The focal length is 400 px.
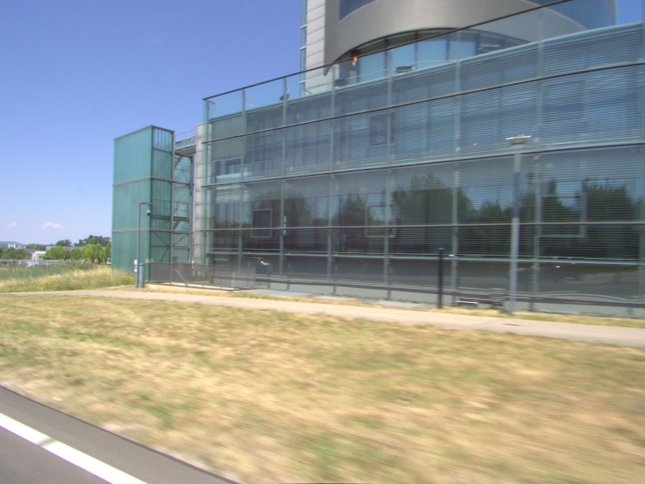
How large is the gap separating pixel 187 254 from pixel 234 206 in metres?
11.4

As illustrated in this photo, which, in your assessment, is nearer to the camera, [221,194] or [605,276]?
[605,276]

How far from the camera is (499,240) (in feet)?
43.6

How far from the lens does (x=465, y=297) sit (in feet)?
46.1

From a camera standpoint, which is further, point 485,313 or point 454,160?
point 454,160

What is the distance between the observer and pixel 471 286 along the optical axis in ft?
45.8

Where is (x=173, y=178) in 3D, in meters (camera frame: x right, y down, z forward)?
(-10.69, -4.38, 28.44)

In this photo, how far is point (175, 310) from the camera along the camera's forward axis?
10.2 m

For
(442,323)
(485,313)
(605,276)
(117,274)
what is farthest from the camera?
(117,274)

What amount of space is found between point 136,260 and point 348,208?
50.2 ft

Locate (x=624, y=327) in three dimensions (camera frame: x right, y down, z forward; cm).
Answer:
(713, 193, 928)

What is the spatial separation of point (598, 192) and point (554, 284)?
3812 mm

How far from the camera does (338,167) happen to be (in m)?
16.6

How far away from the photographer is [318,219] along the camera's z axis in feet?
56.4

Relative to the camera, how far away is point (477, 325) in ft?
28.7

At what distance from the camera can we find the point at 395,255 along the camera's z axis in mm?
15078

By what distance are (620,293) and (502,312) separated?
3.54 metres

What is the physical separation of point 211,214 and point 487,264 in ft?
45.3

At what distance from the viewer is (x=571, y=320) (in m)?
9.87

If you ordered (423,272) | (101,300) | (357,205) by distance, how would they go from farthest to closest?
(357,205) > (423,272) > (101,300)

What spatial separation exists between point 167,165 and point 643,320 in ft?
89.4

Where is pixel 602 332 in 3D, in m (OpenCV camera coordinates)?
(5.92, 1.84, 8.32)

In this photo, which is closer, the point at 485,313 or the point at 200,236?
the point at 485,313
